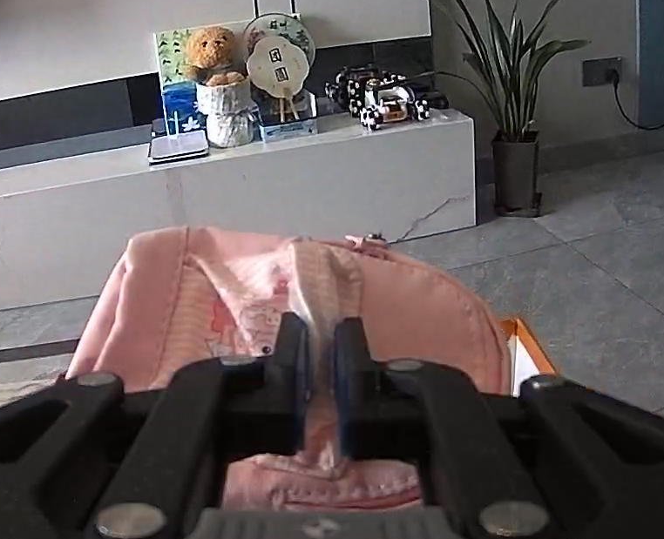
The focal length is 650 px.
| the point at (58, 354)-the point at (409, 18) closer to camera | The point at (58, 354). |
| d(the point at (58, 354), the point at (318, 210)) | 0.72 meters. |
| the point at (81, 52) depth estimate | 1.57 meters. |
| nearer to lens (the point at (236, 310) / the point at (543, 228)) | The point at (236, 310). |
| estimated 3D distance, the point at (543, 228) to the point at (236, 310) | 1.66 meters. |
